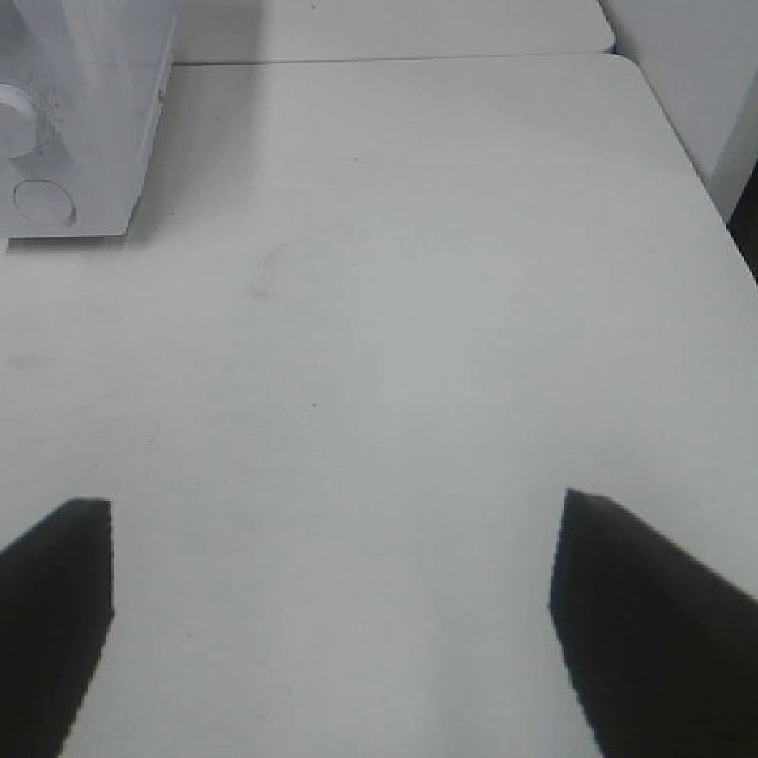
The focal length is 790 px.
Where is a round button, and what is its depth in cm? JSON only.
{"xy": [43, 201], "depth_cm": 49.8}
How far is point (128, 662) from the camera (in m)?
0.35
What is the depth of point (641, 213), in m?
0.55
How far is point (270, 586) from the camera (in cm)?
37.0
